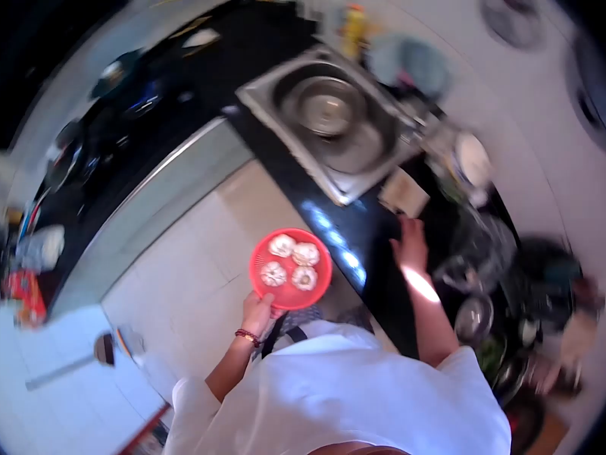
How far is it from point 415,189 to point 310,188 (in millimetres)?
314

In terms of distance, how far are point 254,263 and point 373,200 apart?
0.381 metres

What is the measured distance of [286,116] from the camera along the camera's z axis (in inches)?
30.31

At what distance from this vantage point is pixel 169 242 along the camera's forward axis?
1.413 meters

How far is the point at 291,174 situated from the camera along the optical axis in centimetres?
66.9

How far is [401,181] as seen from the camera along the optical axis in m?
0.640

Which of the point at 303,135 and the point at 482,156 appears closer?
the point at 482,156

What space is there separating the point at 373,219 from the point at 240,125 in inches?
20.04

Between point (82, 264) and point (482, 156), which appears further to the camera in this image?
point (82, 264)

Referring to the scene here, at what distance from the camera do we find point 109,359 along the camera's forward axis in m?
1.040

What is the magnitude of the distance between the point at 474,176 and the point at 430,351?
460 mm

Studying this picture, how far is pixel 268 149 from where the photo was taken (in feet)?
2.208

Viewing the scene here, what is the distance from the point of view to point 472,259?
59.7 centimetres

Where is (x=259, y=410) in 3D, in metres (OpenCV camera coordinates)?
(-0.047, 0.210, 0.203)

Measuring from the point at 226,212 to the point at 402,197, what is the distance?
1.102 m

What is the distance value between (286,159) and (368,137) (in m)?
0.344

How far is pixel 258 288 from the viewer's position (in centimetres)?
49.5

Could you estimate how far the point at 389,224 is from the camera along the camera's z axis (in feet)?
2.141

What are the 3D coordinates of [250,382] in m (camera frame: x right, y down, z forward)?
(-0.072, 0.219, 0.271)

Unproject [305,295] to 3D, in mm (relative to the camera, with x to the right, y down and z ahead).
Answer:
(5, 157, 524)
